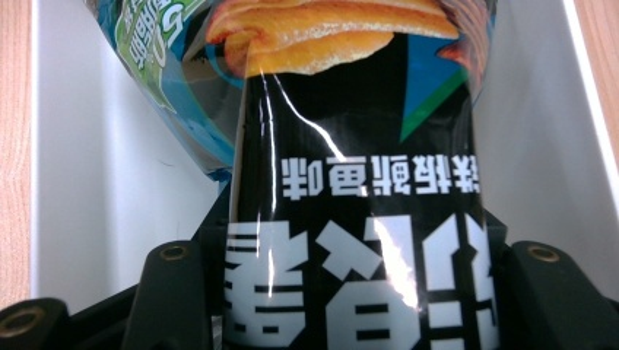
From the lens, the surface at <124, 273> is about 14.7 cm away.
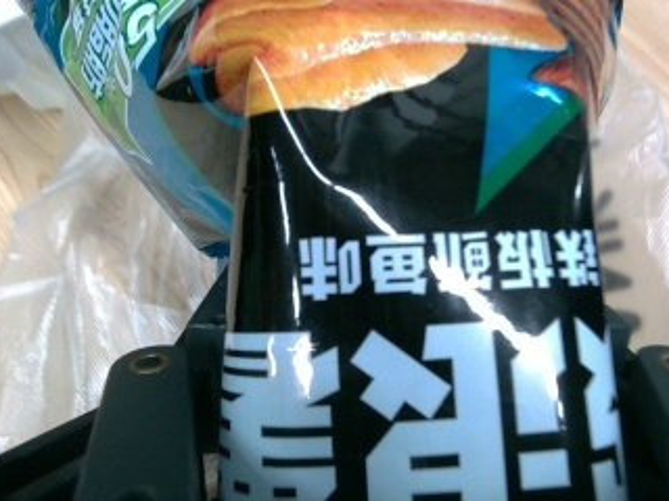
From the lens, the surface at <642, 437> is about 6.6 cm away.
